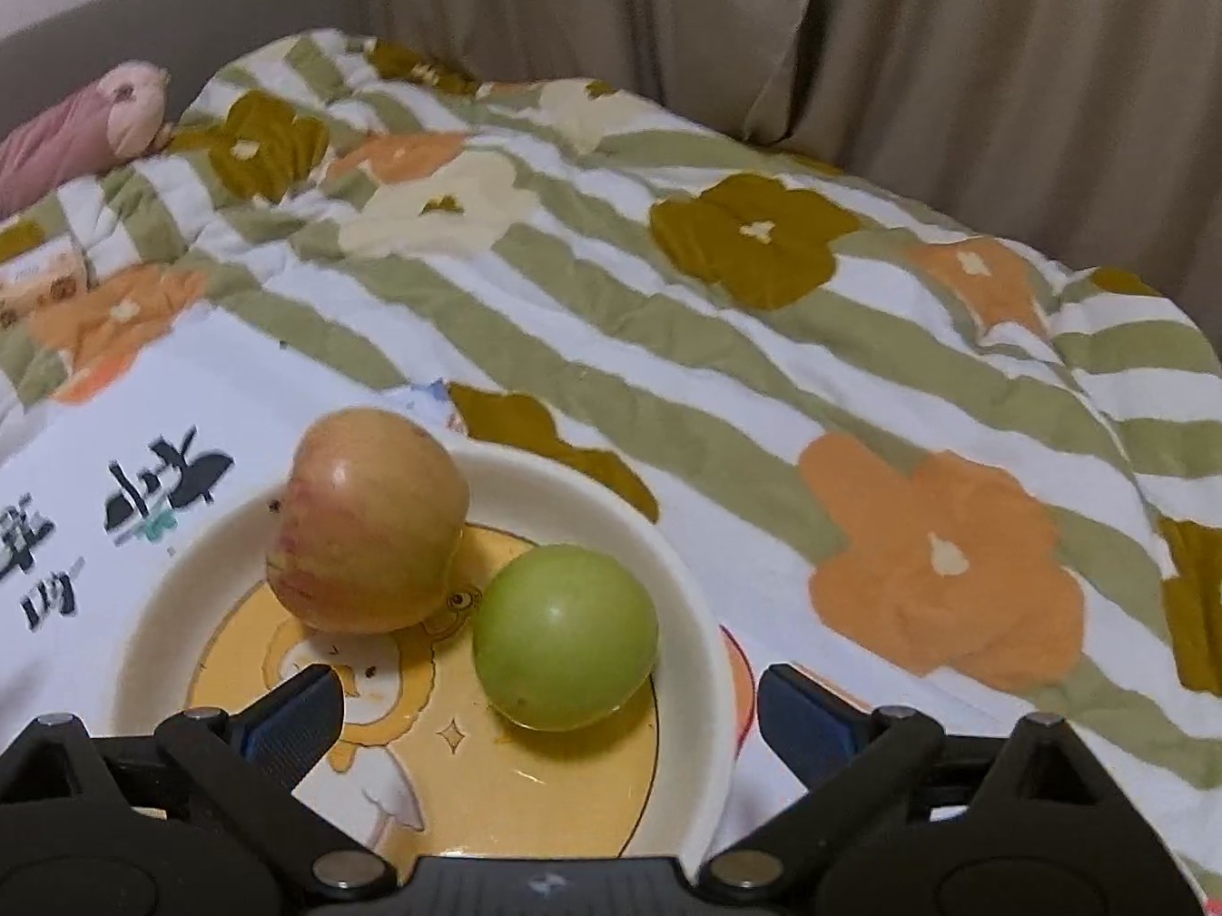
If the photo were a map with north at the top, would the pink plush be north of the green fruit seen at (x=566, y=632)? yes
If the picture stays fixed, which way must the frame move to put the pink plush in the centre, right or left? left
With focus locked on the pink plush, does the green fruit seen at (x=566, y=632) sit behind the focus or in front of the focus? in front of the focus
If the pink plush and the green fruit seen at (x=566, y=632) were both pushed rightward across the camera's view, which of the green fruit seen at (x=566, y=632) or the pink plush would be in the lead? the green fruit
